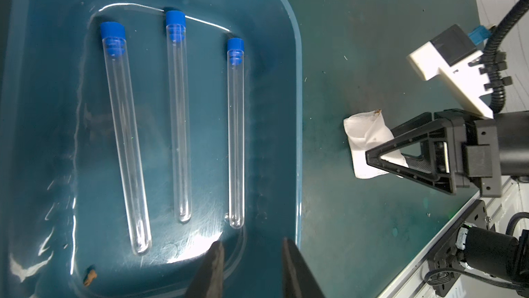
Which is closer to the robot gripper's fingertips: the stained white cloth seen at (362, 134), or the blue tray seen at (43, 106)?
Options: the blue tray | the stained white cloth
the blue tray
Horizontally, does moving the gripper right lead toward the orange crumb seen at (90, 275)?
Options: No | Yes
No
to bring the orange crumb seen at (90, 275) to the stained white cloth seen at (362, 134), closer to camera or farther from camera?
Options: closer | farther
farther
